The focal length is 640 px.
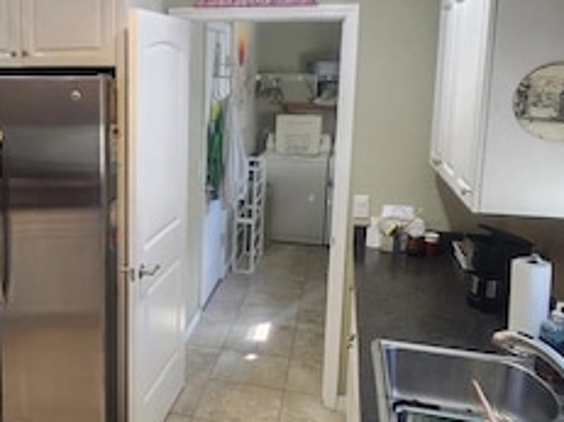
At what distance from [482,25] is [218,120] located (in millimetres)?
2696

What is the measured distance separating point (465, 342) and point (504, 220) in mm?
846

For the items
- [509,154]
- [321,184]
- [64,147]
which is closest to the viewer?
[509,154]

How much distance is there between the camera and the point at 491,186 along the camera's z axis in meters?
2.11

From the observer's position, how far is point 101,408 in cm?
286

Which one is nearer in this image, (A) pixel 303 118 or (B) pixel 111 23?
(B) pixel 111 23

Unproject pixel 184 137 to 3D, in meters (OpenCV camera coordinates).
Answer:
(-0.51, -0.37, 3.23)

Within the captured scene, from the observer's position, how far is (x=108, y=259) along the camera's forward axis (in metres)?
2.73

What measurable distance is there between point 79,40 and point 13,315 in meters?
1.28

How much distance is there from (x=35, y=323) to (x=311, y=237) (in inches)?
153

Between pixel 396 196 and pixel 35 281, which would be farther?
pixel 396 196

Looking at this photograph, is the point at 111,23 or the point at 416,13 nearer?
the point at 111,23

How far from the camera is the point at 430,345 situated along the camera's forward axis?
2.27 metres

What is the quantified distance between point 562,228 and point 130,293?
1617mm

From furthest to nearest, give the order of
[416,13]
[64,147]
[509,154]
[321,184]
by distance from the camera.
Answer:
[321,184]
[416,13]
[64,147]
[509,154]

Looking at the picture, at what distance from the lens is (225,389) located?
11.9ft

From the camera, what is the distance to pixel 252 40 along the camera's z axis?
6366 millimetres

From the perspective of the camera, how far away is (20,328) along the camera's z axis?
9.12 feet

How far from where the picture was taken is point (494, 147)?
6.87 ft

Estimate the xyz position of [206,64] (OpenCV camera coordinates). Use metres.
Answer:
(-0.50, -0.93, 4.05)

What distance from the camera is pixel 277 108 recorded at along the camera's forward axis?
22.2ft

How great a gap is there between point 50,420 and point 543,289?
2084 millimetres

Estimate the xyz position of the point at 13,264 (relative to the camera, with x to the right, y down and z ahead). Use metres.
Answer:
(-1.19, 0.24, 2.68)
